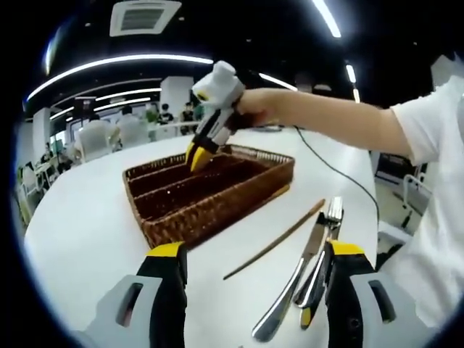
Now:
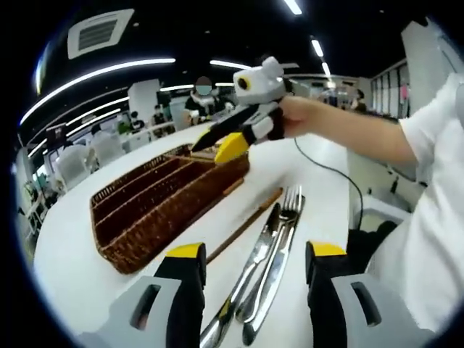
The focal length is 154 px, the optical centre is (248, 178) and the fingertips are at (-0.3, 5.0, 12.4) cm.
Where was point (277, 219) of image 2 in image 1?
[323, 225]
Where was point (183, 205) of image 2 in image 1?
[240, 198]
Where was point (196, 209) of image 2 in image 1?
[249, 204]
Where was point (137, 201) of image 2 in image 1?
[186, 185]
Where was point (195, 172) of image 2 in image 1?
[246, 171]
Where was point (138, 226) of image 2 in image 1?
[198, 208]
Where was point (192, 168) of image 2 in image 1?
[243, 167]
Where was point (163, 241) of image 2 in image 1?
[212, 229]
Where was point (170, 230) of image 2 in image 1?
[224, 219]
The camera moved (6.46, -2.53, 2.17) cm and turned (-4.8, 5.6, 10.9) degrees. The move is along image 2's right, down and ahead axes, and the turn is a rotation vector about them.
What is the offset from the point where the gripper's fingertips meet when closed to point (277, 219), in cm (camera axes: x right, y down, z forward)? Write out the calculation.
In image 1: (323, 225)
Lens distortion: too large to triangulate
Estimated depth ≈ 20.6 cm
Right of the camera ≈ 4.0 cm
Down from the camera ≈ 5.7 cm
Offset = (right, down, depth) − fingertips = (4.0, 5.7, 20.6) − (-0.3, 5.0, 12.4) = (4.3, 0.7, 8.2) cm
Would closing now pinch that exact spot? no
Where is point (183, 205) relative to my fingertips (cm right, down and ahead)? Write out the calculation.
In image 1: (240, 198)
Lens distortion: too large to triangulate
Estimated depth ≈ 20.5 cm
Right of the camera ≈ -9.5 cm
Down from the camera ≈ 3.9 cm
Offset = (right, down, depth) − fingertips = (-9.5, 3.9, 20.5) − (-0.3, 5.0, 12.4) = (-9.2, -1.1, 8.1) cm
Would closing now pinch that exact spot? no
